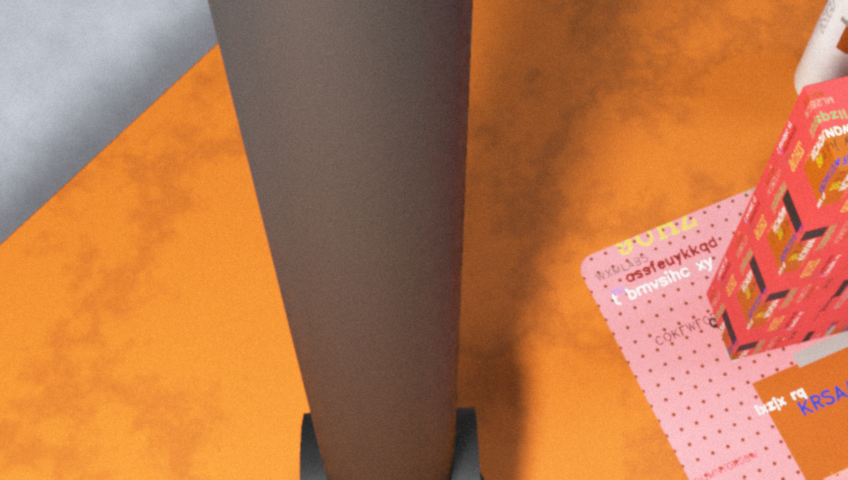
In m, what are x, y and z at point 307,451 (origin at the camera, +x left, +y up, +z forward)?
(0.067, -0.122, 0.802)

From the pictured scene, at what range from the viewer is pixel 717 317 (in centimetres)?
97.9

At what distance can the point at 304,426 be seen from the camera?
81.7cm

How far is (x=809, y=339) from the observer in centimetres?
97.5

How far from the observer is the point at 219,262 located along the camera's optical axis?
3.303 feet

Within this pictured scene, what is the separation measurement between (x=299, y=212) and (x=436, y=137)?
5.5 centimetres

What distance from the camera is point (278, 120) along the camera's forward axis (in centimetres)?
39.0

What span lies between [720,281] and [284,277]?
0.510 metres

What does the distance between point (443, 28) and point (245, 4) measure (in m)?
0.054

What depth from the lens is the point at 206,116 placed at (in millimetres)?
1057

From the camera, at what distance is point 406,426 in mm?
627

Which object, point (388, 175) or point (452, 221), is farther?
point (452, 221)

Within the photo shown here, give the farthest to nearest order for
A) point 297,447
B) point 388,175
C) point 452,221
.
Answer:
point 297,447 → point 452,221 → point 388,175

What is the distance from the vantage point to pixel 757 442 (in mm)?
948

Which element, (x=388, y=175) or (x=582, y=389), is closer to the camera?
(x=388, y=175)

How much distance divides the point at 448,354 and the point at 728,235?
47.7 centimetres

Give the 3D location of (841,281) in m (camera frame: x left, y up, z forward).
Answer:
(-0.262, -0.026, 0.875)

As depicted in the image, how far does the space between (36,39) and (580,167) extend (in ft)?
3.307

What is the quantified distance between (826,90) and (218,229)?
46.7cm

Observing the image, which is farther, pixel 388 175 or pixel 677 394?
pixel 677 394

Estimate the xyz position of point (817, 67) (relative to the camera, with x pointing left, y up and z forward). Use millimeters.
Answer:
(-287, 126, 1016)

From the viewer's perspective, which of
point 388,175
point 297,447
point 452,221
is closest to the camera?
point 388,175

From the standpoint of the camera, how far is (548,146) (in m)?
1.044
